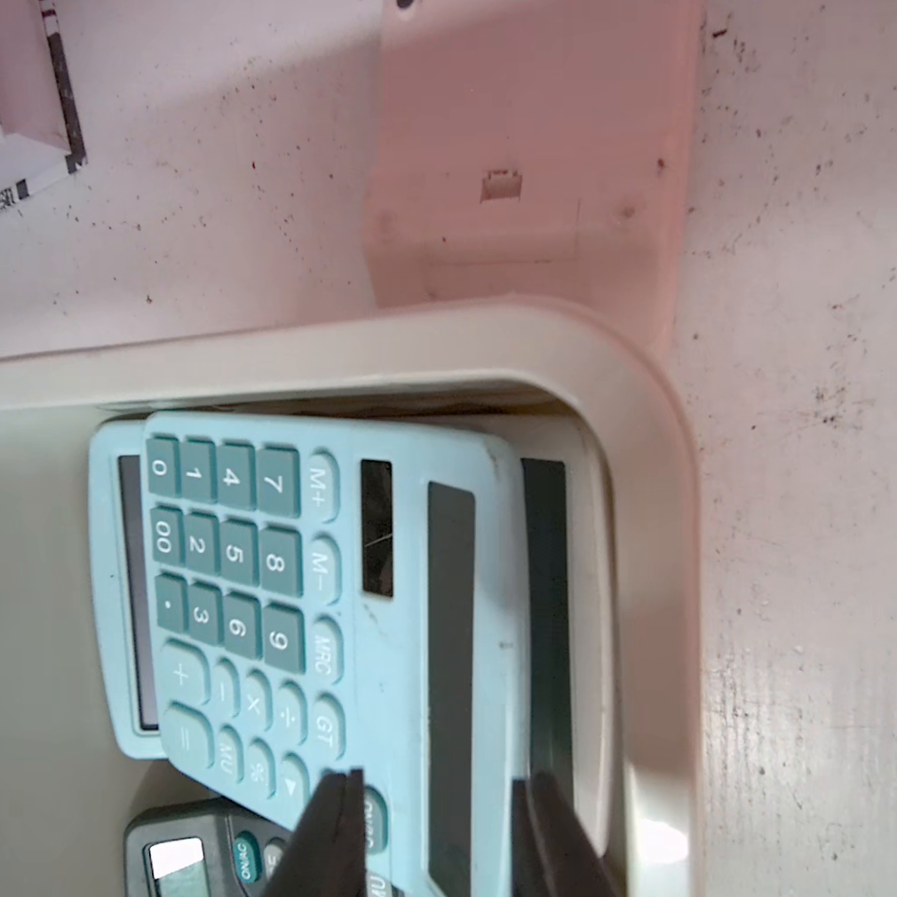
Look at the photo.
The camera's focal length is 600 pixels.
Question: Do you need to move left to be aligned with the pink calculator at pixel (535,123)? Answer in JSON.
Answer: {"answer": false}

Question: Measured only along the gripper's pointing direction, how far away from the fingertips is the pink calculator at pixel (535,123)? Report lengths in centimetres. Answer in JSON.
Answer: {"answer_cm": 18.1}

